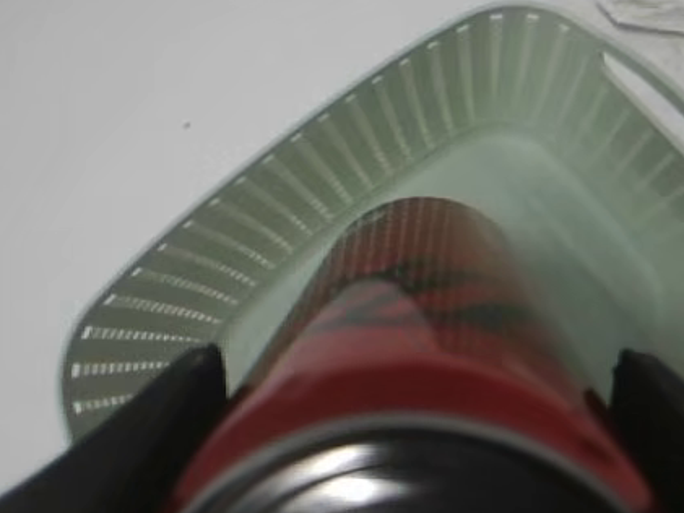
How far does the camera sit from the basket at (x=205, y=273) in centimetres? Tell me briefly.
About 28.2 cm.
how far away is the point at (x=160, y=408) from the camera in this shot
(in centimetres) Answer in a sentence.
It's roughly 10.1 cm from the lens.
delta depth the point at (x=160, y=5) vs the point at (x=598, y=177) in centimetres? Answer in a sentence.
It's 9.1 cm farther away.
